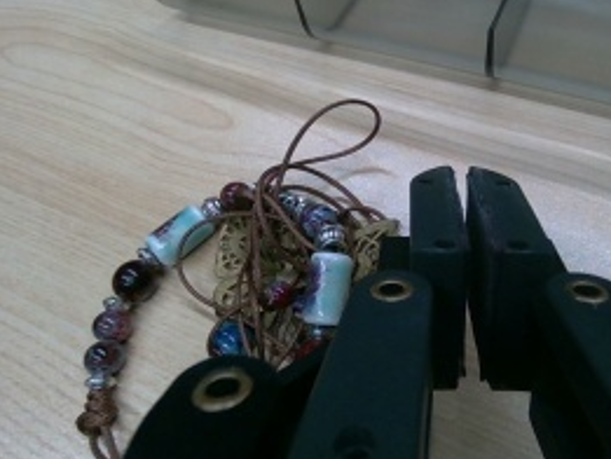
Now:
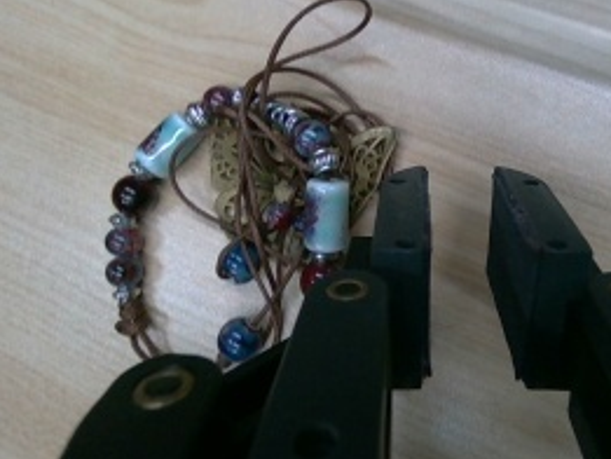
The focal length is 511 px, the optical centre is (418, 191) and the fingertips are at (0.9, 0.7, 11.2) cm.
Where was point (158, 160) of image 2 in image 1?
[166, 247]
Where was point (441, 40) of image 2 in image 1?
[440, 156]
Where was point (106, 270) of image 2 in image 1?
[86, 354]
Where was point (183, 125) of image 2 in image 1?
[198, 214]
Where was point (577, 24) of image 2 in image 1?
[557, 143]
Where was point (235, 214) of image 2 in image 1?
[233, 301]
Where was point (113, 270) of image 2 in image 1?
[93, 353]
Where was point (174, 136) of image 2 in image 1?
[187, 224]
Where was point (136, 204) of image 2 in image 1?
[136, 288]
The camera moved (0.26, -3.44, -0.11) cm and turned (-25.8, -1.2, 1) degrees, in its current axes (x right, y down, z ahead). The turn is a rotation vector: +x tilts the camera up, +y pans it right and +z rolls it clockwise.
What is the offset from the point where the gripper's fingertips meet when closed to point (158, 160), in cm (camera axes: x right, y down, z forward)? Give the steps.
In image 1: (166, 247)
Lens distortion: small
Without the rotation = (166, 247) rotated by (25.8, 1.2, -1) degrees = (165, 15)
Parallax in y = 15 − 160 = -145 px
Pixels from centre = 15 − 191 = -176 px
Depth = (focal length × move down − pixels from centre × move ahead) ÷ parallax = (511 × (-3.44) − (-176) × (-0.11)) ÷ (-145) = (-1757.84 − 19.36) ÷ (-145) = -1777.2 ÷ (-145) = 12.3 cm
Right of the camera = (x − centre x) × depth ÷ focal length = (158 − 418) × 12.3 ÷ 511 = -6.3 cm
Down from the camera = (y − centre y) × depth ÷ focal length = (160 − 191) × 12.3 ÷ 511 = -0.7 cm
Offset = (right, down, depth) − fingertips = (-6.3, -0.7, 12.3) − (0.9, 0.7, 11.2) = (-7.2, -1.4, 1.1) cm
Between the fingers? no
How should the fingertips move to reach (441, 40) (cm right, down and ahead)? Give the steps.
In image 1: (440, 156)
Lens distortion: small
Without the rotation = (440, 156) rotated by (25.8, 1.2, -1) degrees = (452, -101)
Parallax in y = -101 − 40 = -141 px
Pixels from centre = -101 − 191 = -292 px
Depth = (focal length × move down − pixels from centre × move ahead) ÷ parallax = (511 × (-3.44) − (-292) × (-0.11)) ÷ (-141) = (-1757.84 − 32.12) ÷ (-141) = -1789.96 ÷ (-141) = 12.7 cm
Right of the camera = (x − centre x) × depth ÷ focal length = (441 − 418) × 12.7 ÷ 511 = 0.6 cm
Down from the camera = (y − centre y) × depth ÷ focal length = (40 − 191) × 12.7 ÷ 511 = -3.8 cm
Offset = (right, down, depth) − fingertips = (0.6, -3.8, 12.7) − (0.9, 0.7, 11.2) = (-0.3, -4.5, 1.5) cm
Between the fingers? no
